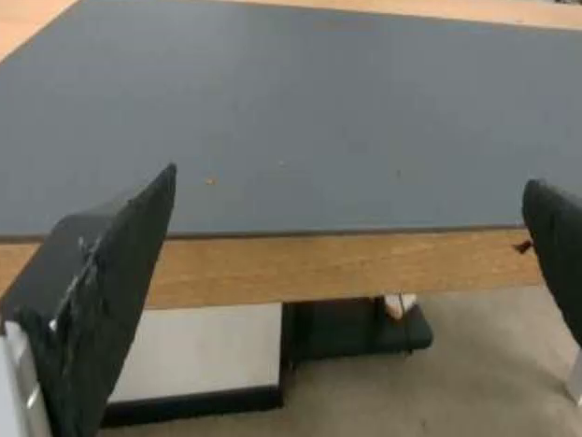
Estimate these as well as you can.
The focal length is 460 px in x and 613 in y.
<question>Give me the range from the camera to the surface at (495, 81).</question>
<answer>40.4 cm</answer>
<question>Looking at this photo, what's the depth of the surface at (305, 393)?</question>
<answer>120.6 cm</answer>
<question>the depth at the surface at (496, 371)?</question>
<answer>130.3 cm</answer>
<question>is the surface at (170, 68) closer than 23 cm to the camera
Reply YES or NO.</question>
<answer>NO</answer>
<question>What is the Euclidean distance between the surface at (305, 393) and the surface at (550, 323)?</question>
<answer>86.3 cm</answer>
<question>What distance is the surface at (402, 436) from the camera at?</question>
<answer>113.8 cm</answer>
